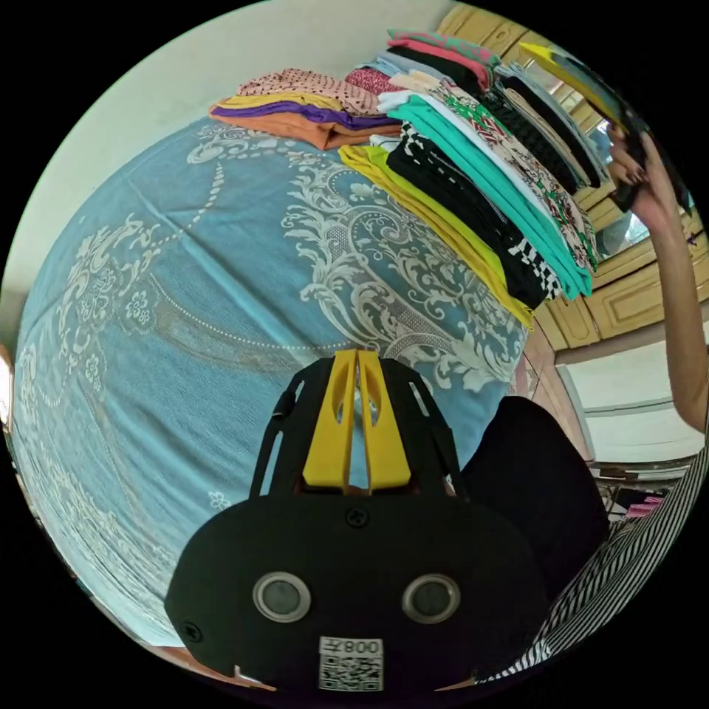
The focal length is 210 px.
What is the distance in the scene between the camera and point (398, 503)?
50 mm

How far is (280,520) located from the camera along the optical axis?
45 millimetres
